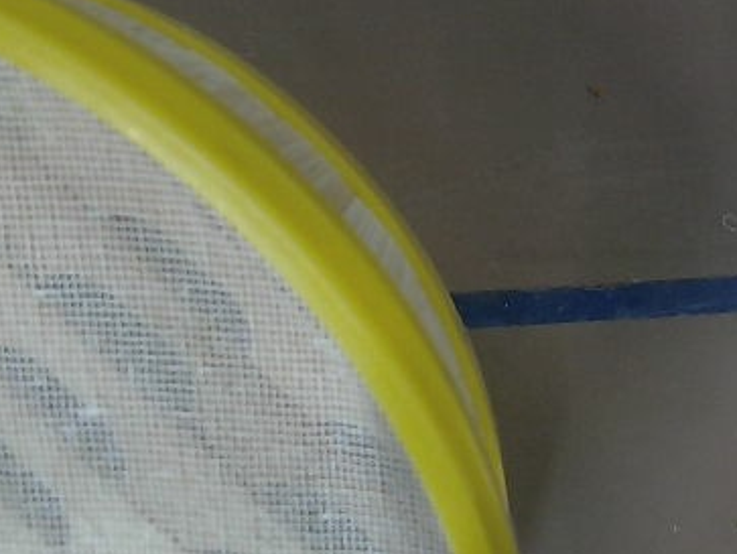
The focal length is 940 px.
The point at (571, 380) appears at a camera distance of 0.252 metres.
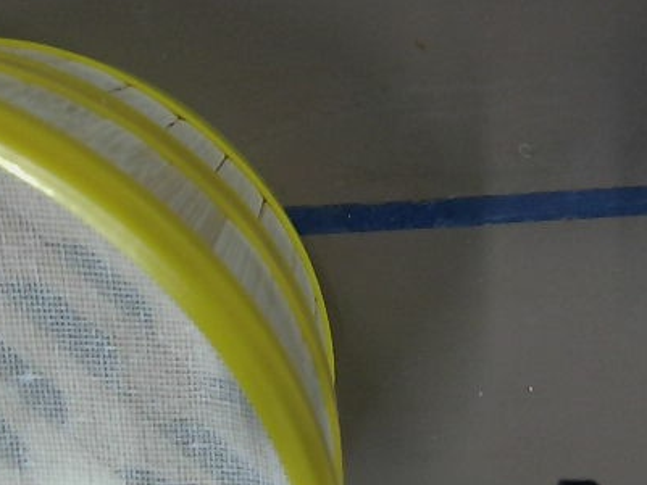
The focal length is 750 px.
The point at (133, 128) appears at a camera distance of 0.168 metres.
